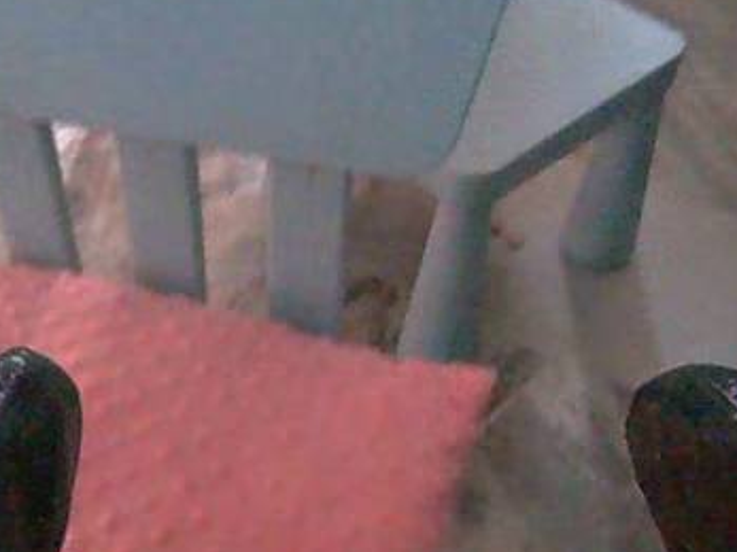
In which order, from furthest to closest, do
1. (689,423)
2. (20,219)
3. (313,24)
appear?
(20,219) > (313,24) > (689,423)

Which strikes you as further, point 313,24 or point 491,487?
point 491,487

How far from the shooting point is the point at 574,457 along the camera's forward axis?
0.90 m

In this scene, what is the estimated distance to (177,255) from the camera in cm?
53.3

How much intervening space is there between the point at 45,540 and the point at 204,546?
1.122ft

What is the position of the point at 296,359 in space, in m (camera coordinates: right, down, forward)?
(-0.042, 0.049, 0.491)

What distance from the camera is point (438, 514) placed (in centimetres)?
44.0

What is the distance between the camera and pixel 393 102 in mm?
425

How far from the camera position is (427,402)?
19.09 inches

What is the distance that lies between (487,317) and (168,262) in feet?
1.75

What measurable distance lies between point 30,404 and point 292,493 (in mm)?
362

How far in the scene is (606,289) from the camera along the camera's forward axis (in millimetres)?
1030

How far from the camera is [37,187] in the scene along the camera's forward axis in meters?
0.53

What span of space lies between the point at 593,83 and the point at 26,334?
0.56 metres

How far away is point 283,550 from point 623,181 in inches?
26.16

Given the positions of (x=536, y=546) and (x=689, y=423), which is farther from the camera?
(x=536, y=546)

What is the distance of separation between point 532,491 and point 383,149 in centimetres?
53.7

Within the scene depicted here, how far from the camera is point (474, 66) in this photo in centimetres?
40.6

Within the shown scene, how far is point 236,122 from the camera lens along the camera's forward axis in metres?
0.45

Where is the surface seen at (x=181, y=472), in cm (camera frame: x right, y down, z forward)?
(-9.6, 10.1, 43.0)

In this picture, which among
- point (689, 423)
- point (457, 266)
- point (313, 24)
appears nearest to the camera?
point (689, 423)

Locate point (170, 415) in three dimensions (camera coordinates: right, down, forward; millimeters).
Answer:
(-106, 75, 451)

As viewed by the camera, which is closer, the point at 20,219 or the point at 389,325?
the point at 20,219
